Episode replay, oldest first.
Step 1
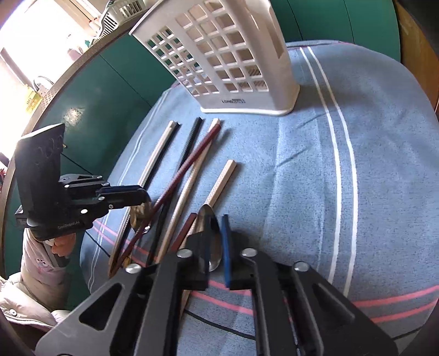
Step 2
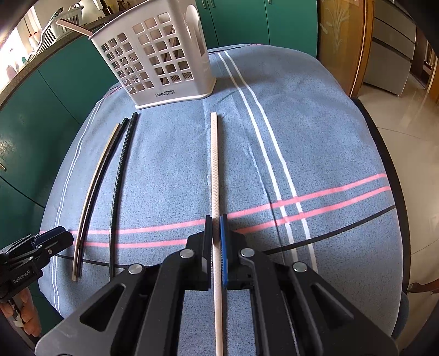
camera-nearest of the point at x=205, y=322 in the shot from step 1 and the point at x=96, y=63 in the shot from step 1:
The point at x=205, y=322 in the shot from step 1.
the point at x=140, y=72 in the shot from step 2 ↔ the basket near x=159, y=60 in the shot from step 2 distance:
38mm.
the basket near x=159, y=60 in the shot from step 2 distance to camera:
166mm.
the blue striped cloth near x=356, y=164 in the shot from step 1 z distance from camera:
99mm.
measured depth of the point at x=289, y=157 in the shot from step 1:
135mm.
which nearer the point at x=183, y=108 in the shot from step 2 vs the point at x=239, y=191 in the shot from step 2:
The point at x=239, y=191 in the shot from step 2.
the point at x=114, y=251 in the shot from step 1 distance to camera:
184mm.
